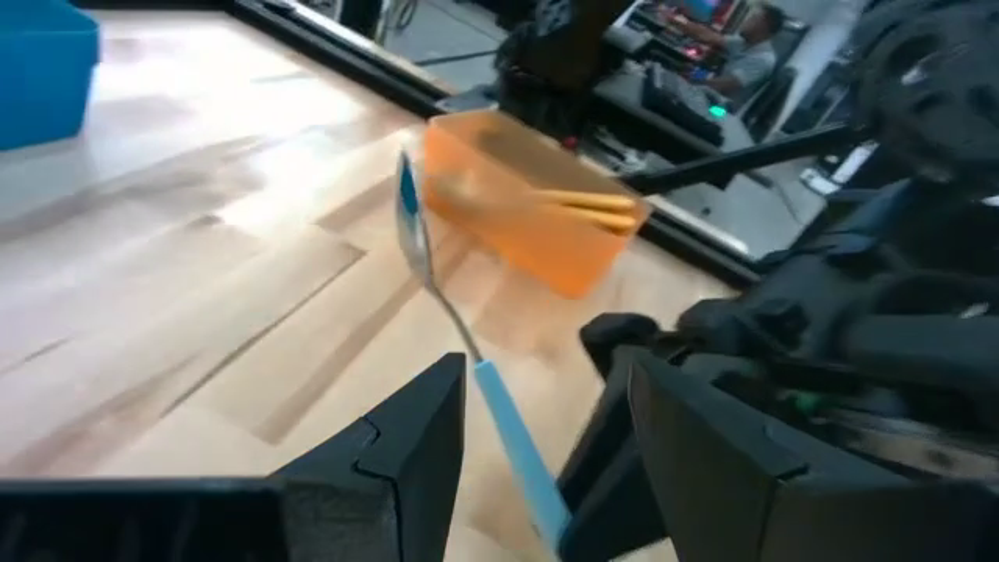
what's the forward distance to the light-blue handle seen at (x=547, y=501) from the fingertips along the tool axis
That'd be 2.6 centimeters.
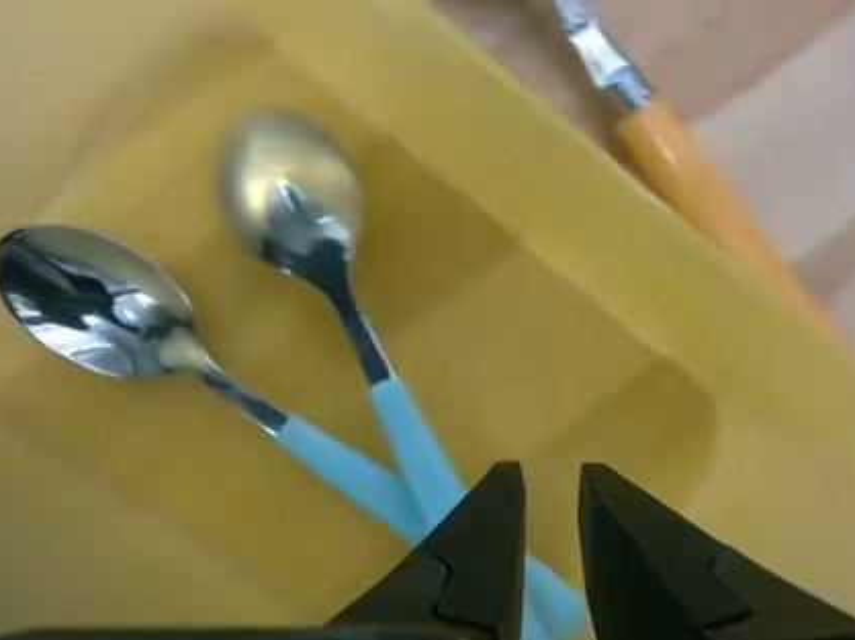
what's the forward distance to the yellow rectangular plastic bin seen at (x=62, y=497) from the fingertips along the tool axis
That'd be 4.5 centimeters.
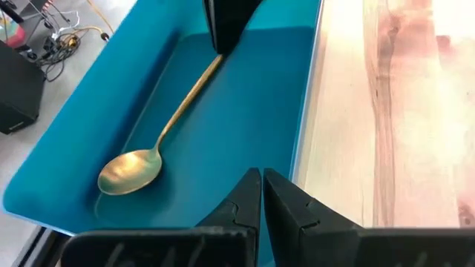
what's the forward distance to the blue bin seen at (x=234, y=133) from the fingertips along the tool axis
That'd be 10.4 centimeters.
